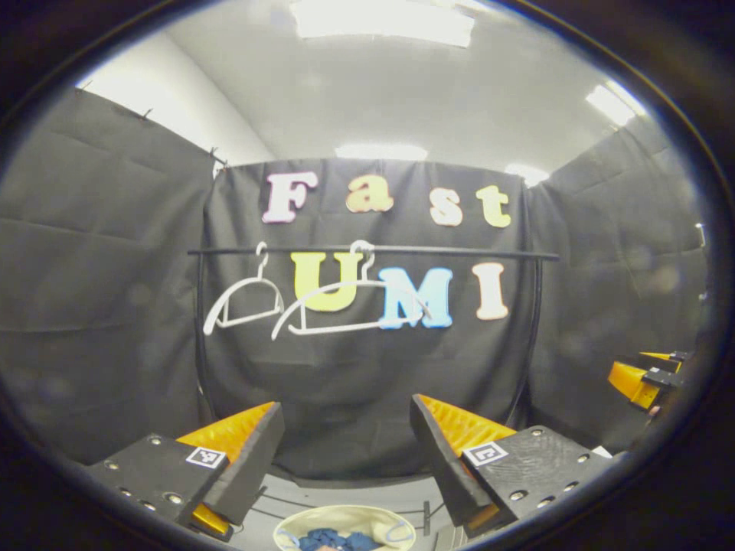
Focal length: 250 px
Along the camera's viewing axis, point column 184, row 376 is 0.80m out.
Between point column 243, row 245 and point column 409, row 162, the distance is 1.06m.
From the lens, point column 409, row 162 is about 1.26m away.
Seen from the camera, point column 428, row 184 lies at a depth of 1.24m.
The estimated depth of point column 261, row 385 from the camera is 0.96m.
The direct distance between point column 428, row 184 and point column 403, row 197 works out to 0.18m.
